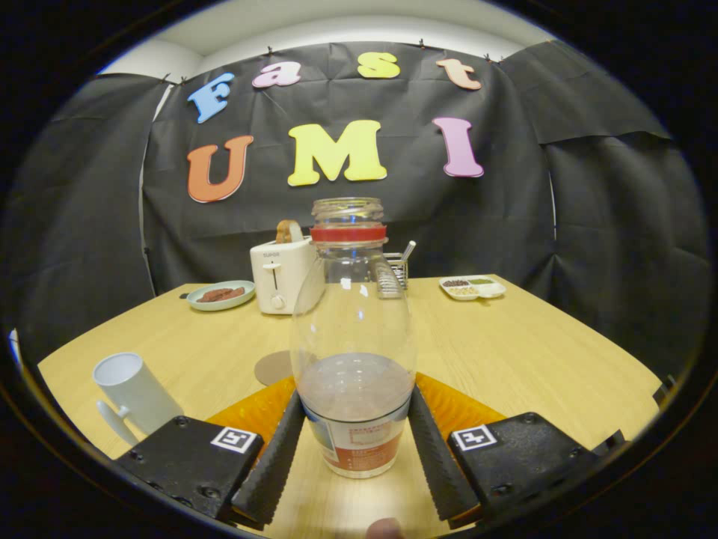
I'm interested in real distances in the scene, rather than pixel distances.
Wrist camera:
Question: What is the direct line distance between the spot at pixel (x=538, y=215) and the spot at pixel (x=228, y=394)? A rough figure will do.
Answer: roughly 112 cm

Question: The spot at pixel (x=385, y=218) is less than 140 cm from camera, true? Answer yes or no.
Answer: yes

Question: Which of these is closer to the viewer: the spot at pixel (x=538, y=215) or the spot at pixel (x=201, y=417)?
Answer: the spot at pixel (x=201, y=417)

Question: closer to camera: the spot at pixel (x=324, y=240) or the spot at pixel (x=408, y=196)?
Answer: the spot at pixel (x=324, y=240)

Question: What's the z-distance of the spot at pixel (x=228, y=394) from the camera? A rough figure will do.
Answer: roughly 24 cm

